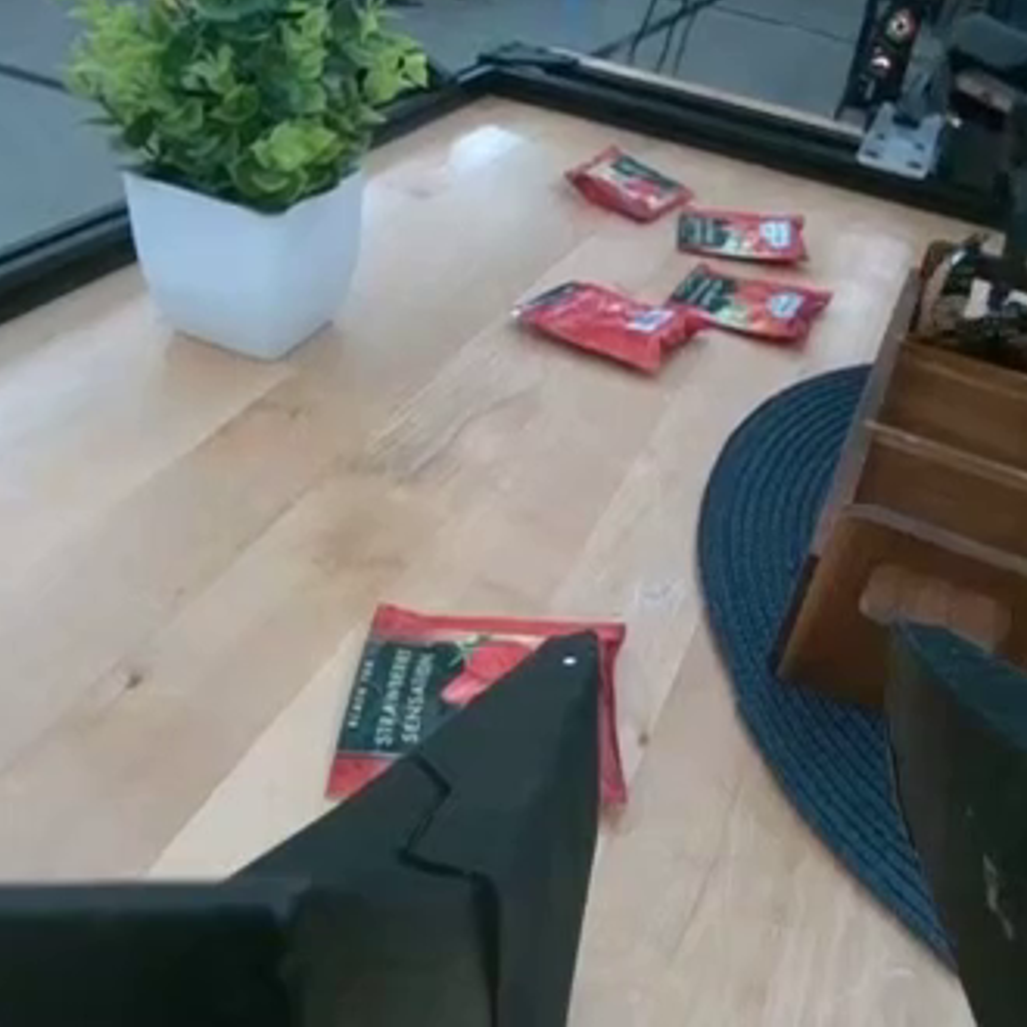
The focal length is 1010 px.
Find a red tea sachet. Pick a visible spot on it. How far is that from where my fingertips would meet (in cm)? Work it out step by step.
Where the fingertips would meet: pixel (736, 652), depth ≈ 11.0 cm
Red tea sachet: pixel (770, 309), depth ≈ 51.9 cm
Ahead = object depth - fingertip depth = 51.9 - 11.0 = 40.9 cm
Right of the fingertips ≈ 5.5 cm
Down from the fingertips ≈ -10.5 cm
Distance = √(ahead² + right² + down²) = √(40.9² + 5.5² + (-10.5)²) = 42.6 cm
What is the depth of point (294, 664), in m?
0.29
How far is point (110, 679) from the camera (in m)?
0.27
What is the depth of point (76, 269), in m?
0.43
